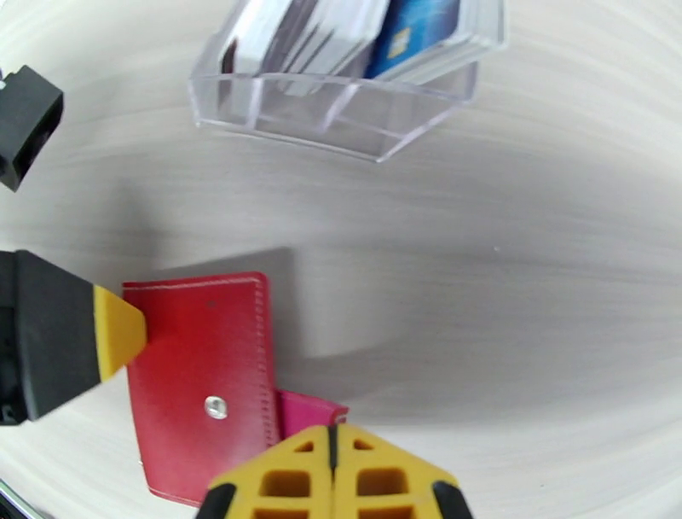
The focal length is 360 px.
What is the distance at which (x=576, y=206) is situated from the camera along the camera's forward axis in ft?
0.468

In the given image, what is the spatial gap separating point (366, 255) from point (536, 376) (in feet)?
0.315

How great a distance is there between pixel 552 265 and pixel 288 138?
0.134 metres

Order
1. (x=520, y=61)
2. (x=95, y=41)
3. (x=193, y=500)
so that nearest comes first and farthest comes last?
(x=193, y=500) < (x=520, y=61) < (x=95, y=41)

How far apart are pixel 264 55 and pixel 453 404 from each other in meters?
0.152

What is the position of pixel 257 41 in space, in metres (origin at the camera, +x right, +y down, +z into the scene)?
(-0.026, -0.073, 0.098)

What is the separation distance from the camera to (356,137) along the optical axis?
0.499 ft

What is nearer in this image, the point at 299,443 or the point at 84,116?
the point at 299,443

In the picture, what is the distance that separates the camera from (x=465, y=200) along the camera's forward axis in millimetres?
147

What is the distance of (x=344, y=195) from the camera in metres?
0.150

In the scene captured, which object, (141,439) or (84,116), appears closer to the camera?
(141,439)

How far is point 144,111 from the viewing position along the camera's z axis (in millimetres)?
162

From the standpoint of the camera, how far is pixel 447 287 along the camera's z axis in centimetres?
14.5

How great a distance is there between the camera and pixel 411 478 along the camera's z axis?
63 mm

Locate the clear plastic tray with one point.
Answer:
[341,120]

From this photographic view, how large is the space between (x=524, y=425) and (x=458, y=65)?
0.150m

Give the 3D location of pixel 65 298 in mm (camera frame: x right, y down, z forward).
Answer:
(-93, 11, 93)

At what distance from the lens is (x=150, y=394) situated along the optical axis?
132 mm

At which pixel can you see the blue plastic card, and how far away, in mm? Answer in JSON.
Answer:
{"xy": [424, 24], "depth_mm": 81}
